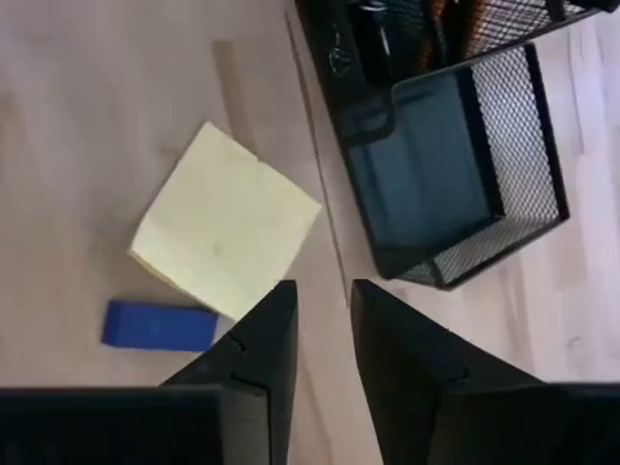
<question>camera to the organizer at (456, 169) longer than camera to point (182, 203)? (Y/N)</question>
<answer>Y</answer>
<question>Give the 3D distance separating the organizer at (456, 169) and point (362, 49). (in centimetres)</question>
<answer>10.1 cm</answer>
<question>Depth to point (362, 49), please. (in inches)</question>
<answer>8.7 in</answer>
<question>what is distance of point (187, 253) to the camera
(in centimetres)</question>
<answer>19.7 cm</answer>
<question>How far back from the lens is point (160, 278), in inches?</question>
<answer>7.7 in</answer>
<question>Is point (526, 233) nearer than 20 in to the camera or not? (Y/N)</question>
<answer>Y</answer>
